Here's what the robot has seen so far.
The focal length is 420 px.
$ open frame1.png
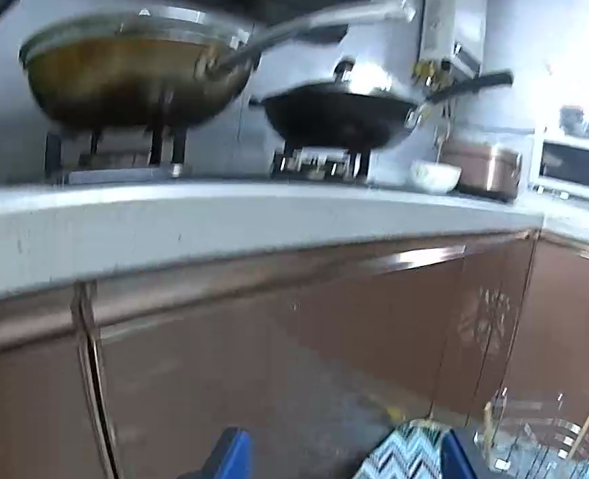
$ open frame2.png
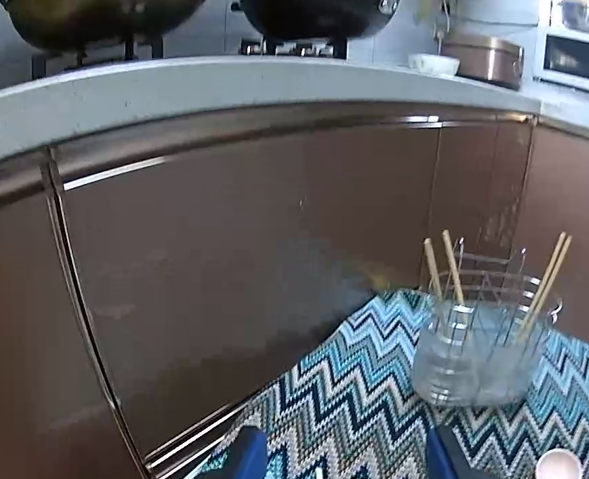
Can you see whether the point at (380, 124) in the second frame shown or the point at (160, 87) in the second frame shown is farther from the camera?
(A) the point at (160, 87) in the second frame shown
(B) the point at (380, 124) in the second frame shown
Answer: B
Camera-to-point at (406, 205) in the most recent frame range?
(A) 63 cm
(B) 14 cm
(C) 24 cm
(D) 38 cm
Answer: A
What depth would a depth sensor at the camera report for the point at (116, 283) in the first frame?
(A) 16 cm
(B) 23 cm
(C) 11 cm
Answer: B
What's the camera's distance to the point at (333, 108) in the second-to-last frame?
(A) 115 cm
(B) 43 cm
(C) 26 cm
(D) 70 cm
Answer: D
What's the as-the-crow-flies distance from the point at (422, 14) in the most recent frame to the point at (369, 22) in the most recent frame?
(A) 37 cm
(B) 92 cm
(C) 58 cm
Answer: B
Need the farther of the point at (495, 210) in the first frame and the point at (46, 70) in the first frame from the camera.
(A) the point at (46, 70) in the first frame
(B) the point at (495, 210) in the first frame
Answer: B
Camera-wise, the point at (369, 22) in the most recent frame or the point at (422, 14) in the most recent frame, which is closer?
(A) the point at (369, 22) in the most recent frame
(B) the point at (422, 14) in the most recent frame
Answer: A
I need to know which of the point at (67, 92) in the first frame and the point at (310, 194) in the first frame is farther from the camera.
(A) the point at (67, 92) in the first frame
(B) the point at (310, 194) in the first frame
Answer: A
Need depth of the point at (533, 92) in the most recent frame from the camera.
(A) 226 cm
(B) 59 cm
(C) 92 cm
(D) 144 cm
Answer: D
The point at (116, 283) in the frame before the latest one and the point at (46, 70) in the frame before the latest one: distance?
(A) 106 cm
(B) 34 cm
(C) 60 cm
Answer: B
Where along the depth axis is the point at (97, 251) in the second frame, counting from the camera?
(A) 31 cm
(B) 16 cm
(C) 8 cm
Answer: A
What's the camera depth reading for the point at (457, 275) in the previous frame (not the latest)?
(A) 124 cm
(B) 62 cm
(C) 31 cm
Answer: B
